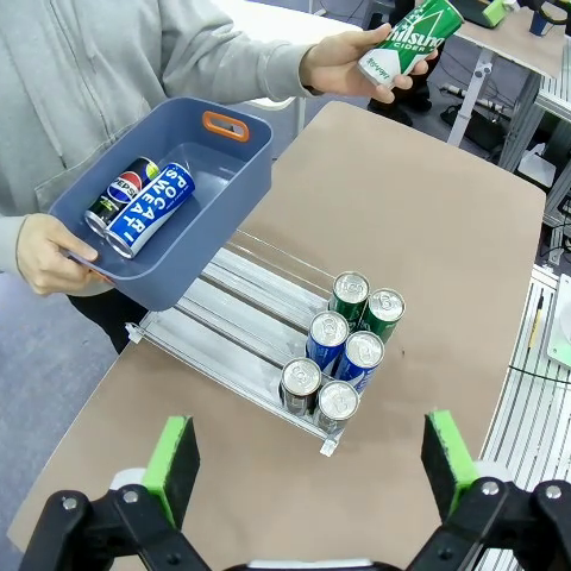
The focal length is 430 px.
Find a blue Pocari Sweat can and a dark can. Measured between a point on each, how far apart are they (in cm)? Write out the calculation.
Blue Pocari Sweat can: at (328, 330), depth ≈ 55.9 cm
Dark can: at (127, 184), depth ≈ 52.6 cm
Difference across the image ≈ 33.0 cm
Depth difference = 55.9 - 52.6 = 3.3 cm
Distance = sqrt(difference across the image^2 + depth difference^2) = sqrt(33.0^2 + 3.3^2) = 33.2 cm
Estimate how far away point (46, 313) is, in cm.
163.0
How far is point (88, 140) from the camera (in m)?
0.518
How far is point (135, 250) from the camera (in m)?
0.506
